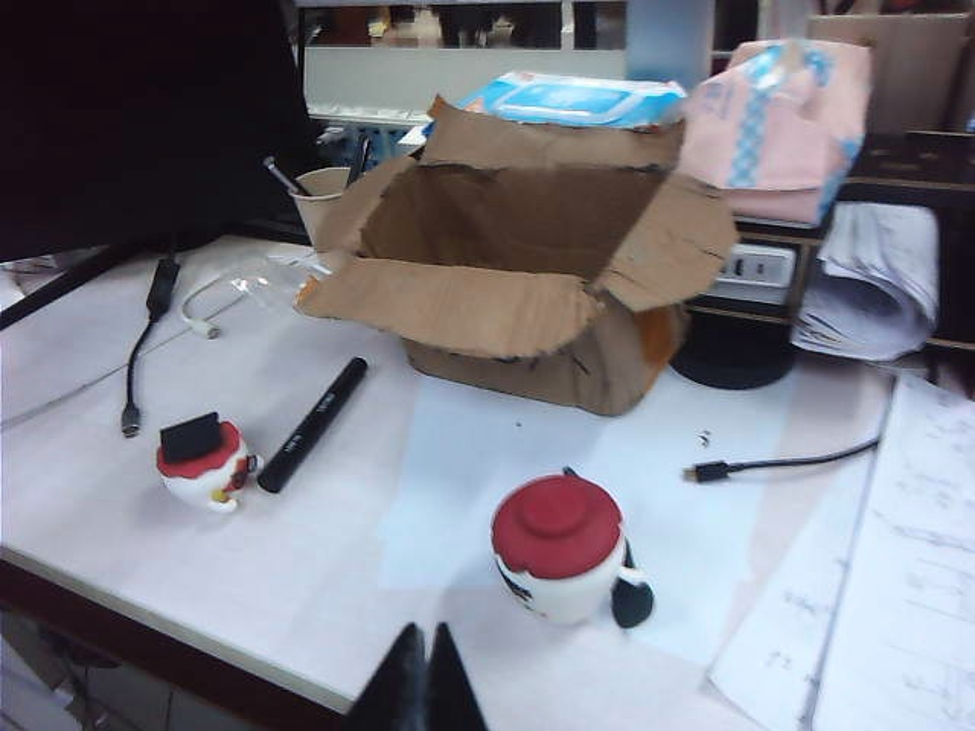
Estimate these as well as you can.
* **the torn brown cardboard box width:** 198 millimetres
* **the torn brown cardboard box depth:** 544 millimetres
* **the torn brown cardboard box @ (526, 255) → the black marker @ (282, 465) length:** 240 millimetres
* **the black marker @ (282, 465) depth from viewpoint:** 474 millimetres
